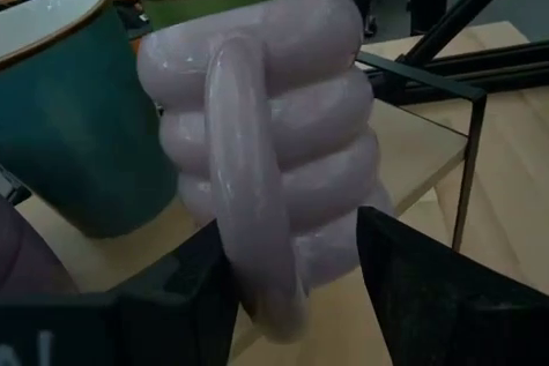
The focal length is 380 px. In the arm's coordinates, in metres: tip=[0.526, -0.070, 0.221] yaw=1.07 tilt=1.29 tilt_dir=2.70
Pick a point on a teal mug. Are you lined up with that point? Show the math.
Teal mug: pixel (29, 77)
Going straight down, the gripper lands at: (314, 252)
Gap right in the picture: about -0.104 m
Gap up in the picture: about 0.065 m
Picture right, in the arm's axes = (cos(yaw), sin(yaw)) = (cos(1.07), sin(1.07)) = (0.480, 0.877)
Picture up, in the arm's axes = (-sin(yaw), cos(yaw)) = (-0.877, 0.480)
Move = gap right * picture right + gap up * picture up = -0.104 * (0.480, 0.877) + 0.065 * (-0.877, 0.480) = (-0.107, -0.060) m
Goal = tip + move = (0.526, -0.070) + (-0.107, -0.060) = (0.419, -0.130) m
Distance to move = sqrt((-0.107)^2 + (-0.060)^2) = 0.123 m
Lined up (within 0.02 m)? 0.123 >= 0.02, so no
